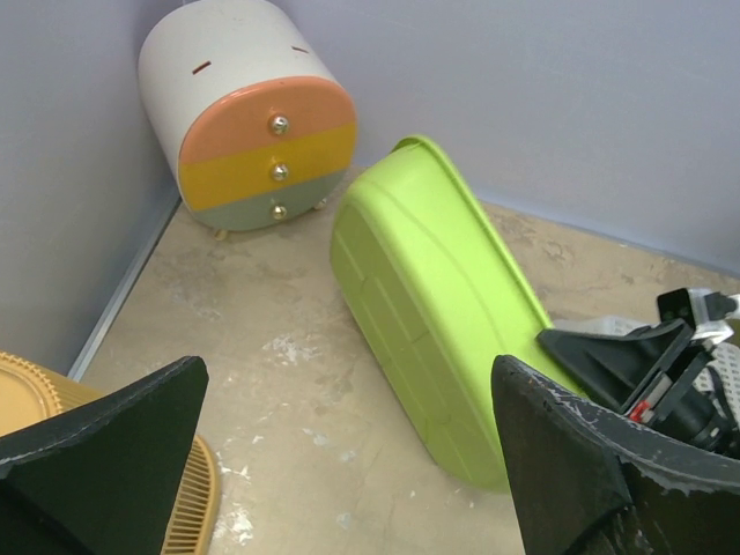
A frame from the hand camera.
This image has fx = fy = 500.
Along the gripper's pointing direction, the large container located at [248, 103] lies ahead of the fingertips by 40 centimeters.
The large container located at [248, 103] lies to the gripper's left.
